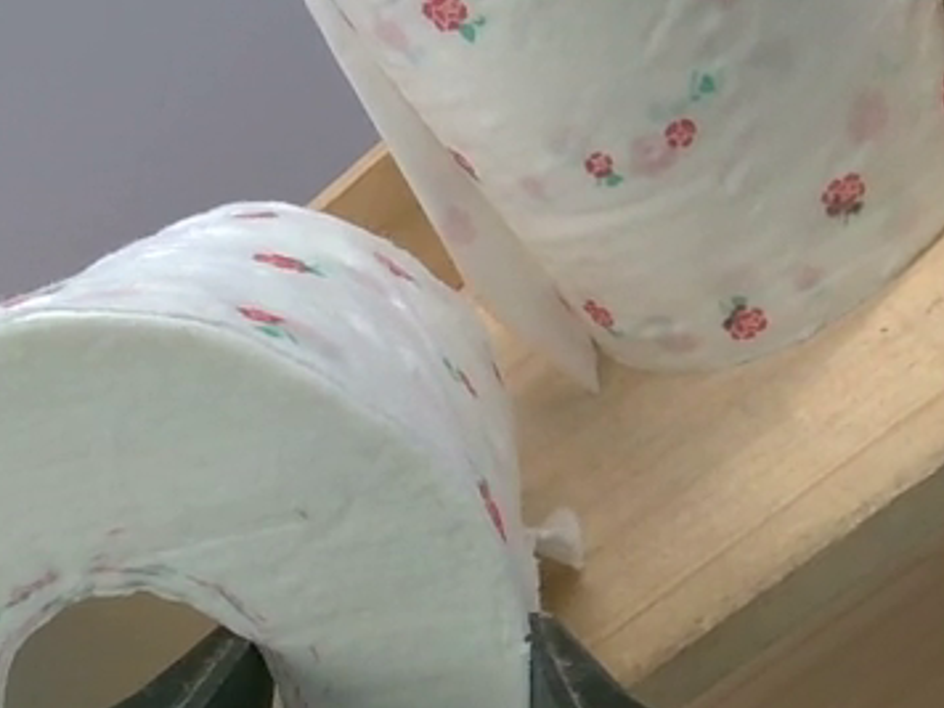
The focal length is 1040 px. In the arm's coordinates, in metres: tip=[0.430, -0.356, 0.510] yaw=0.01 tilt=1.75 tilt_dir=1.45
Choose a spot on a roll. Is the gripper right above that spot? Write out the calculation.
Roll: at (672, 94)
Where the gripper would land: (394, 634)
Gap right in the picture ≈ 0.069 m
Gap up in the picture ≈ 0.092 m
Picture right, in the arm's axes = (cos(yaw), sin(yaw)) = (cos(0.01), sin(0.01)) = (1.000, 0.010)
Picture up, in the arm's axes = (-sin(yaw), cos(yaw)) = (-0.010, 1.000)
Move = gap right × picture right + gap up × picture up = 0.069 × (1.000, 0.010) + 0.092 × (-0.010, 1.000) = (0.068, 0.093) m
Goal = tip + move = (0.430, -0.356) + (0.068, 0.093) = (0.498, -0.263) m
Length of the move = √(0.068² + 0.093²) = 0.115 m
Lined up (within 0.02 m)? 0.115 ≥ 0.02, so no
